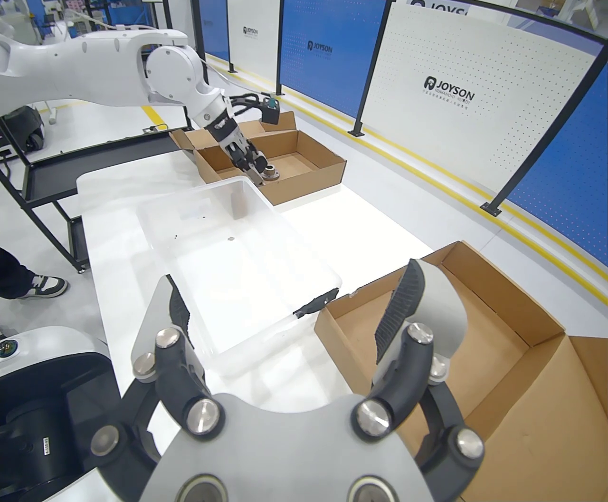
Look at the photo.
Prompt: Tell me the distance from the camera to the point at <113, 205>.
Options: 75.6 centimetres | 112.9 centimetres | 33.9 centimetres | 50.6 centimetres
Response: 50.6 centimetres

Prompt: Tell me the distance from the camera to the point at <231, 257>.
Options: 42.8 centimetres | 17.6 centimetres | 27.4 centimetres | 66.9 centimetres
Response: 42.8 centimetres

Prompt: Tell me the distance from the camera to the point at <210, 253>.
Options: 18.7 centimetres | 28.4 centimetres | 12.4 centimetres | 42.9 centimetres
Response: 42.9 centimetres

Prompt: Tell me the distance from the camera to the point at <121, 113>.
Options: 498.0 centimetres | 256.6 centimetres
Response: 256.6 centimetres

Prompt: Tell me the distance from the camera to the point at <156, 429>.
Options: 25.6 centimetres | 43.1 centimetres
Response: 25.6 centimetres

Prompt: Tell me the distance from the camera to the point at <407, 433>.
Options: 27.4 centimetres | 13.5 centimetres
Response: 27.4 centimetres

